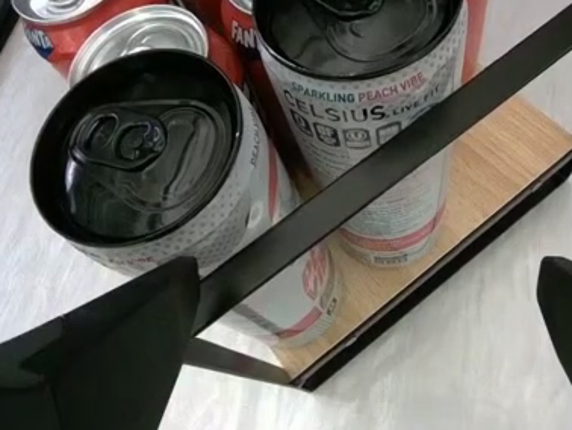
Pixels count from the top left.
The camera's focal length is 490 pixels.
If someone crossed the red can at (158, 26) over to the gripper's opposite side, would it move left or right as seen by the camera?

Right

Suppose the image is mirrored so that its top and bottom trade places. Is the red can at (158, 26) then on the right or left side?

Left

